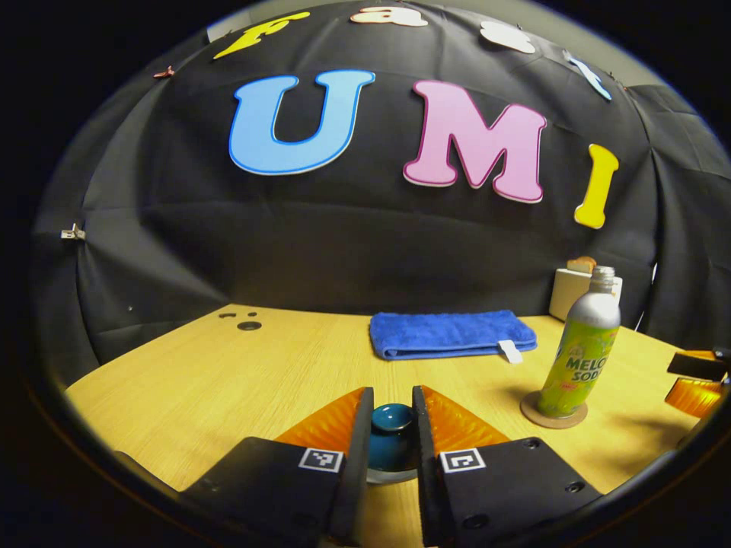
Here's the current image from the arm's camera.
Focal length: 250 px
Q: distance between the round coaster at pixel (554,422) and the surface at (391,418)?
around 211 mm
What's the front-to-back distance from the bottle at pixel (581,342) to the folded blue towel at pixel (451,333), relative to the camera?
around 252 mm
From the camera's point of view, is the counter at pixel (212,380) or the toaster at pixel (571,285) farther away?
the toaster
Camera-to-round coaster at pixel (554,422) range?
around 154 mm
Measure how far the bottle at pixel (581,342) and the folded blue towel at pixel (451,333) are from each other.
around 260 mm
